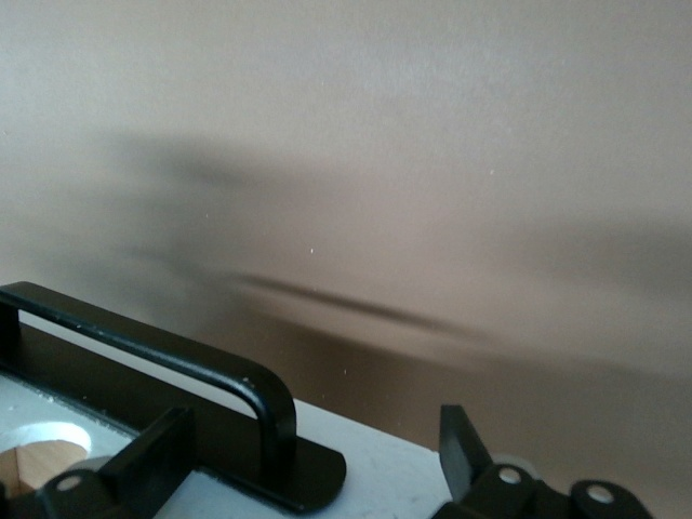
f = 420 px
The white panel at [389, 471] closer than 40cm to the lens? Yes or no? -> Yes
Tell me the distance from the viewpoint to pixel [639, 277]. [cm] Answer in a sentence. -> In this image, the depth of pixel [639, 277] is roughly 21.3cm.
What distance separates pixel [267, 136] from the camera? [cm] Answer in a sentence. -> Relative to the camera, pixel [267, 136] sits at a depth of 28.3cm.
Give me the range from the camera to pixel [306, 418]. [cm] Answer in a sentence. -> Pixel [306, 418] is at a depth of 17.7cm.
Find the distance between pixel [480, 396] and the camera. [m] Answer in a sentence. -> The z-distance from the camera to pixel [480, 396] is 0.264m.
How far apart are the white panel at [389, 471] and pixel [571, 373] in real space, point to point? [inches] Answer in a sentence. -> distance from the white panel at [389, 471] to pixel [571, 373] is roughly 5.6in
